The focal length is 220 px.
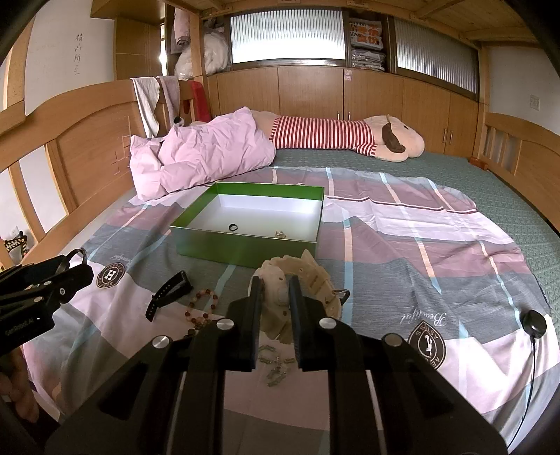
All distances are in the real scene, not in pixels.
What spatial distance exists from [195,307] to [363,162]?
844 millimetres

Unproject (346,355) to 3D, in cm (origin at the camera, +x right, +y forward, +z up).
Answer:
(2.2, 5.6, -4.0)

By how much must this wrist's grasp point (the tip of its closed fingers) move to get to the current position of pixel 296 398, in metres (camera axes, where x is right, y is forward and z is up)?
(0.022, 0.063, -0.162)

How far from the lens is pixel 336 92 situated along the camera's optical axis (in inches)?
41.36

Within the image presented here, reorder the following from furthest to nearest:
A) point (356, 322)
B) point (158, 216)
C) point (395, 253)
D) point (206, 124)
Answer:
point (206, 124) → point (158, 216) → point (395, 253) → point (356, 322)

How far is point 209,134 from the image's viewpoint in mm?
735

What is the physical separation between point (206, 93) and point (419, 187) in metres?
1.263

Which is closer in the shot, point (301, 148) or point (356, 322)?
point (356, 322)

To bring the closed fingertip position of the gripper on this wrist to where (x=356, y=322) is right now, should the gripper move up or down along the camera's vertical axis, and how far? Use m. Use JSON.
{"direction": "down", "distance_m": 0.099}

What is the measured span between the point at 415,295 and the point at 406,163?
31.52 inches

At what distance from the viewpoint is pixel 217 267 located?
0.383m

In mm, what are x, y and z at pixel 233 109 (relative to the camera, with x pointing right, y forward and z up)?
(-272, 1190, 748)

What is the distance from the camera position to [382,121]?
919 mm

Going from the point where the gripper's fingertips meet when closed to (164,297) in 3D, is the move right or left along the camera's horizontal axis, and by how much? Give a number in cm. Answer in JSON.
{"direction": "left", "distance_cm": 18.6}

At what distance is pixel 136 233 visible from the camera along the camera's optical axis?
485mm

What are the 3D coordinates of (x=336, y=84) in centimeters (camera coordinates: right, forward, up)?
(34.6, 102.1, 83.9)

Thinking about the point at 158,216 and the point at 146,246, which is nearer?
the point at 146,246

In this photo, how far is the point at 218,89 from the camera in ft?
3.679

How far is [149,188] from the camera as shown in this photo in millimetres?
614

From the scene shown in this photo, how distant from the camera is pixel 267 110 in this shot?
1175mm

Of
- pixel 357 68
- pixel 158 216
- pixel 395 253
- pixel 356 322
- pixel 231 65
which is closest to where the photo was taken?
pixel 356 322

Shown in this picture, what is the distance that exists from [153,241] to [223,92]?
44.02 inches

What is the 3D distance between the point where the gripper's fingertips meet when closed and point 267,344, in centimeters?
17.6

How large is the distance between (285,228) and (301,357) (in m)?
0.414

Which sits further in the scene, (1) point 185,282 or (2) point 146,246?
(2) point 146,246

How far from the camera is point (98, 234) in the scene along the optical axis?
0.489 meters

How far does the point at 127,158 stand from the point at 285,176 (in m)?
0.610
